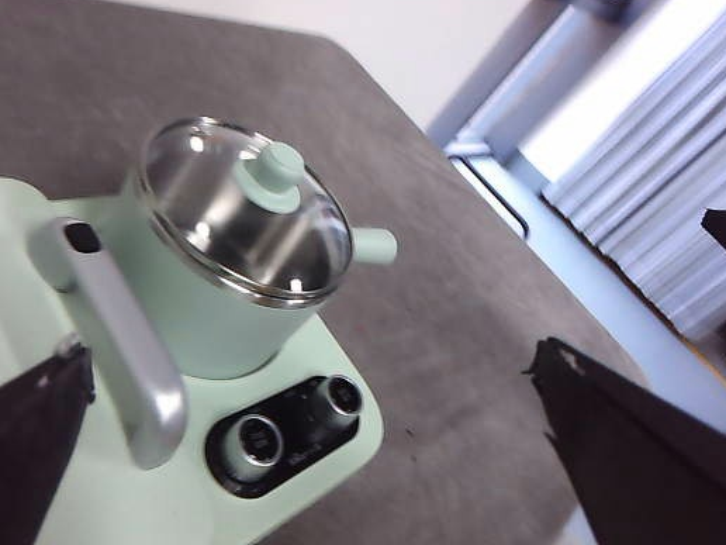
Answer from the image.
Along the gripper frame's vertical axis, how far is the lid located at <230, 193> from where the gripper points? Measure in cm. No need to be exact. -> 6 down
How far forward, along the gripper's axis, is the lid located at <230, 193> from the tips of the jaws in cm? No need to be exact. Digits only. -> 27
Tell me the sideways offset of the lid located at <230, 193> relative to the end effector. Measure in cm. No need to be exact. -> 5 left
